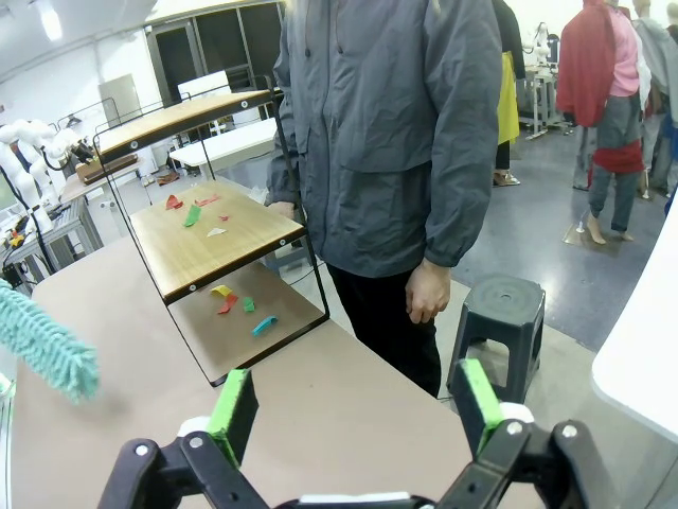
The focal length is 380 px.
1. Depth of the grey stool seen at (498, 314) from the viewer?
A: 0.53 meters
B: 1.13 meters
B
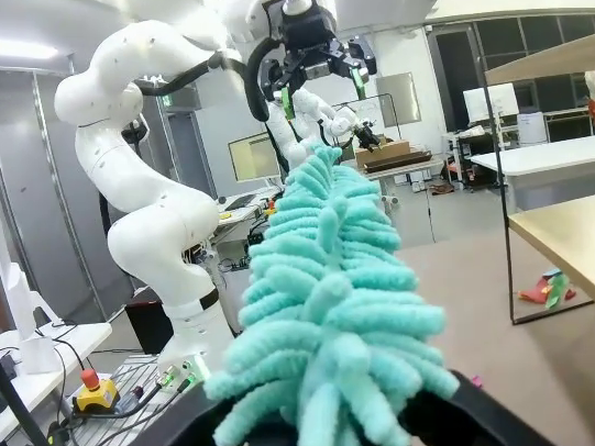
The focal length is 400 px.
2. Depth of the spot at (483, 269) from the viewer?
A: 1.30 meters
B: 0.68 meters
B
